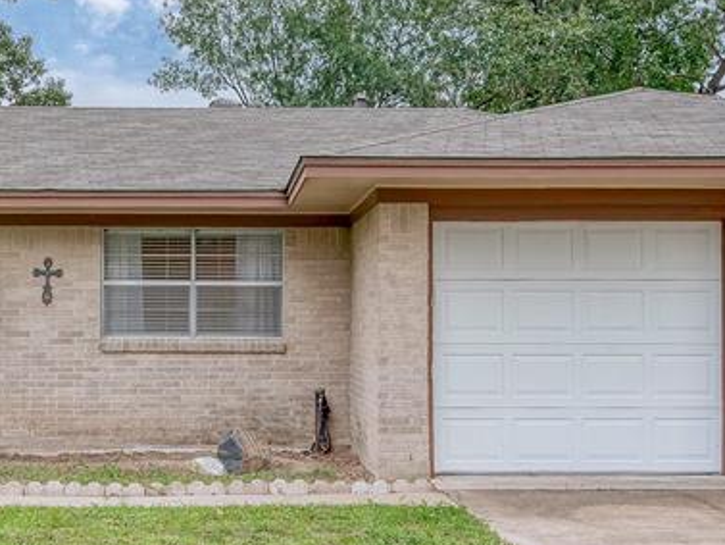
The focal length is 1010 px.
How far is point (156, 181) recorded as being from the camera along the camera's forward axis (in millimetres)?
9961

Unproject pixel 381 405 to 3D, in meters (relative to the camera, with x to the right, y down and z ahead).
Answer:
(0.14, 1.10, 8.39)

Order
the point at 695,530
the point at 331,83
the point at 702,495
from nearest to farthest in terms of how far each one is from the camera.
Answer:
the point at 695,530 < the point at 702,495 < the point at 331,83

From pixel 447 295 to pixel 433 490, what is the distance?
1.68 metres

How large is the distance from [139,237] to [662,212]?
502 cm

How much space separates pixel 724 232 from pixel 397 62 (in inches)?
774

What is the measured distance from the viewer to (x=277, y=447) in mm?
10064

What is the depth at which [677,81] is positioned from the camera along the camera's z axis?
77.8 ft

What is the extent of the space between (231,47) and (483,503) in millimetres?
23684

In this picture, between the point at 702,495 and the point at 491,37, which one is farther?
the point at 491,37

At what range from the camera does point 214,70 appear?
96.0ft

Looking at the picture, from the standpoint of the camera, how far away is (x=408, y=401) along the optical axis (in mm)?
8384

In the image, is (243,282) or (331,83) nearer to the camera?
(243,282)

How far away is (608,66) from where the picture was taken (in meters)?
23.0

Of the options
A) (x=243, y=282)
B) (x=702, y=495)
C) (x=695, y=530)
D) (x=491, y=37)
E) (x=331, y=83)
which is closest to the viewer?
(x=695, y=530)

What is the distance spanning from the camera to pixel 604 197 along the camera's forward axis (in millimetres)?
8635

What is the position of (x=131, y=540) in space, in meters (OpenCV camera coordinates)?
(-1.39, 1.60, 5.91)

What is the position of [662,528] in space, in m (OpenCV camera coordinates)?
(1.91, 1.65, 6.67)

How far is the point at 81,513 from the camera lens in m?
6.73

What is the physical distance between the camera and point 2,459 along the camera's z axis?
30.1 ft

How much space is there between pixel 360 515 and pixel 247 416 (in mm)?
3606

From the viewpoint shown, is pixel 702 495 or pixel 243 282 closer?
pixel 702 495

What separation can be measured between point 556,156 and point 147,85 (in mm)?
23764
